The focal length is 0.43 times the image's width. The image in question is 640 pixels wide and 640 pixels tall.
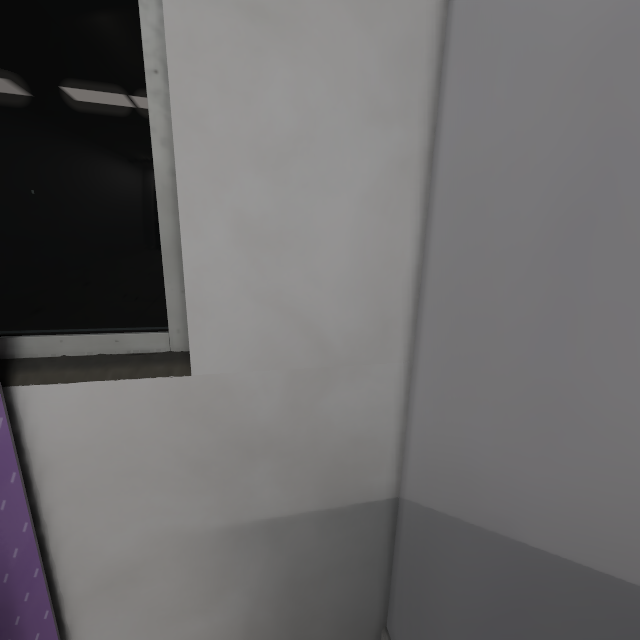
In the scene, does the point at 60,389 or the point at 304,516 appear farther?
the point at 304,516

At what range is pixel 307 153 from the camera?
1.737ft

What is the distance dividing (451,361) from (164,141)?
63.9cm

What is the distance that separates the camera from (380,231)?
0.590m

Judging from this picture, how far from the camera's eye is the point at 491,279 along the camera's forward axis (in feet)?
1.453

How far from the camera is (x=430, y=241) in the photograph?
59.5 centimetres

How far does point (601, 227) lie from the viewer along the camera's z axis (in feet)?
0.987

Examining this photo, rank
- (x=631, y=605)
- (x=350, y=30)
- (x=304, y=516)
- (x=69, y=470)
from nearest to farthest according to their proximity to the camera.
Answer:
(x=631, y=605) → (x=350, y=30) → (x=69, y=470) → (x=304, y=516)

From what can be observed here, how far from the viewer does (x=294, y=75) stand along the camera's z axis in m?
0.498

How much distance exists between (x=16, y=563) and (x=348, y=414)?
70.9 cm

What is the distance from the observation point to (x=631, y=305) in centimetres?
27.8

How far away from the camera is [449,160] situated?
531 millimetres

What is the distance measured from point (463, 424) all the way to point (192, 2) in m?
0.813

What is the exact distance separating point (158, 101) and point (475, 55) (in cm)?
52.1

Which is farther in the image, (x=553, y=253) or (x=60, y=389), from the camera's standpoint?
(x=60, y=389)

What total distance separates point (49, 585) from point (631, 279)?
1.096 meters

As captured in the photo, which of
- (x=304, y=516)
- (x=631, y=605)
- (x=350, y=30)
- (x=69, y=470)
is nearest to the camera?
(x=631, y=605)

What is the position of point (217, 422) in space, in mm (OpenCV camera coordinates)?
(-214, 214, 605)

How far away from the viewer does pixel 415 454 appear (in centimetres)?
67.2

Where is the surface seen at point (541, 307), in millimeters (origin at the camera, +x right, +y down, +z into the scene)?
(280, -16, 366)

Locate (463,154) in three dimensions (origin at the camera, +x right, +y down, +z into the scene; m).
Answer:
(0.245, -0.283, 0.495)

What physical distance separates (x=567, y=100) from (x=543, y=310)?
24.0 centimetres

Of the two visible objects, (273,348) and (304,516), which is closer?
(273,348)
